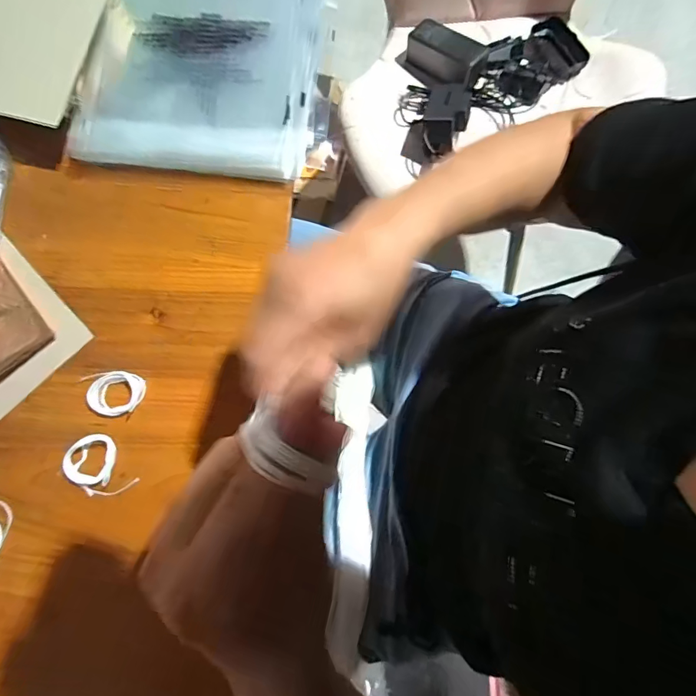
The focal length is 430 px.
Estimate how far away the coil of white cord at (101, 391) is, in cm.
35.4
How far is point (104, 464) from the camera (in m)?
0.334
